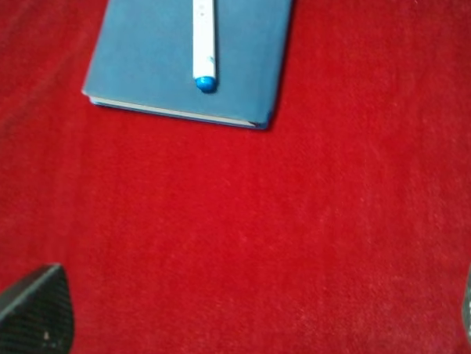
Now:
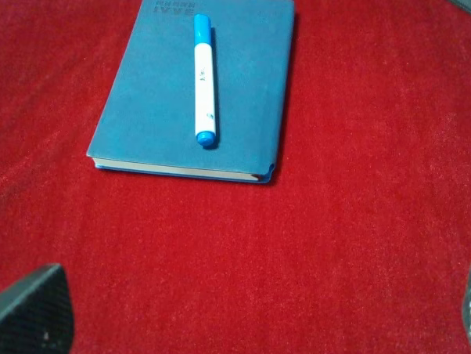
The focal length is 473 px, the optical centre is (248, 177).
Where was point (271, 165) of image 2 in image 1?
[269, 113]
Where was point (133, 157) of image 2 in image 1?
[131, 95]
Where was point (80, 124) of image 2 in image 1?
[74, 52]
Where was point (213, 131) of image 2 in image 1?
[212, 75]
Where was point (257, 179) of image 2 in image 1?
[254, 125]
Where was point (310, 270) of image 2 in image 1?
[299, 217]
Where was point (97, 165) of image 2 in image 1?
[94, 101]
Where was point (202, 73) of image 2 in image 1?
[201, 7]
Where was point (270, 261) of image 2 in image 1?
[262, 207]
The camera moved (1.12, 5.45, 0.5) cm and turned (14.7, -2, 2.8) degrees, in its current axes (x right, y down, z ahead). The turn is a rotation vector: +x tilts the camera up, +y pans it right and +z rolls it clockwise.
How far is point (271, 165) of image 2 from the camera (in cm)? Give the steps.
Match in image 1: (269, 113)
Lens distortion: small
Corrected for the turn = (269, 113) rotated by (-14.7, 2, -2.8) degrees = (285, 234)
Disparity in y = 234 - 165 = 69 px
Pixels from centre = 234 - 177 = 57 px
Depth = (focal length * move down - pixels from centre * move ahead) / disparity = (473 * 5.45 - 57 * 0.5) / 69 = (2577.85 - 28.5) / 69 = 2549.35 / 69 = 36.9 cm
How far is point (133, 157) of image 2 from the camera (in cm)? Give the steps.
Match in image 1: (131, 95)
Lens distortion: small
Corrected for the turn = (131, 95) rotated by (-14.7, 2, -2.8) degrees = (149, 223)
Disparity in y = 223 - 157 = 66 px
Pixels from centre = 223 - 177 = 46 px
Depth = (focal length * move down - pixels from centre * move ahead) / disparity = (473 * 5.45 - 46 * 0.5) / 66 = (2577.85 - 23) / 66 = 2554.85 / 66 = 38.7 cm
